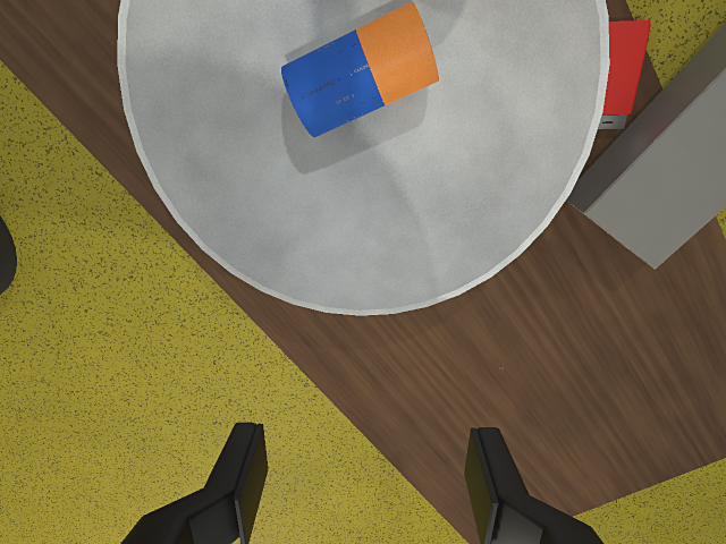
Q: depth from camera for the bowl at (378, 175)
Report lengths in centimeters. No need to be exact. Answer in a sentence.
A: The bowl at (378, 175) has a depth from the camera of 23 centimeters.
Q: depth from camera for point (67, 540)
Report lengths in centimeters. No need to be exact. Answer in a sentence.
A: In camera coordinates, point (67, 540) has a depth of 38 centimeters.
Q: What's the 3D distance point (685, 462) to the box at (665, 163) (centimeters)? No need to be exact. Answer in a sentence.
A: The distance of point (685, 462) from the box at (665, 163) is about 24 centimeters.
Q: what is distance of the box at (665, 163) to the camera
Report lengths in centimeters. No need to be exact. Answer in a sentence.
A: In camera coordinates, the box at (665, 163) has a depth of 20 centimeters.
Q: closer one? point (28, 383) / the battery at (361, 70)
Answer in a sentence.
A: In the comparison between point (28, 383) and the battery at (361, 70), the closer to the camera is the battery at (361, 70).
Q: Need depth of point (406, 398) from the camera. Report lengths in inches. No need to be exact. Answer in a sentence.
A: Point (406, 398) sits 12 inches from the camera.
